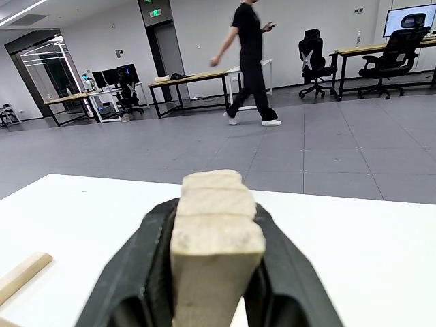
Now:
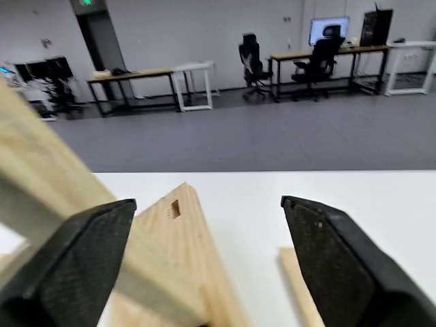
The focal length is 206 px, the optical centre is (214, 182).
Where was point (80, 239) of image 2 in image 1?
on the gripper
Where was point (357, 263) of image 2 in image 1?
on the gripper
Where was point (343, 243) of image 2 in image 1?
on the gripper
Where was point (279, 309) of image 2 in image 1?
out of view
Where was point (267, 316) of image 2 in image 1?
out of view
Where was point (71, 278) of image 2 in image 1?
on the gripper
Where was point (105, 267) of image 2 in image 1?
on the gripper
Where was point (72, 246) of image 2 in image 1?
on the gripper
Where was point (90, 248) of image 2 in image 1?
on the gripper
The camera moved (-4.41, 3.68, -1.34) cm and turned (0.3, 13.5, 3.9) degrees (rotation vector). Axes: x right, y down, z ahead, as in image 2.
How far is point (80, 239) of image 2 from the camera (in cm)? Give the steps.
In image 1: it moves with the camera, so can't triangulate
Depth ≈ 6.0 cm
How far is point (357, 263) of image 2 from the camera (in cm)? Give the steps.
In image 1: it moves with the camera, so can't triangulate
Depth ≈ 5.4 cm
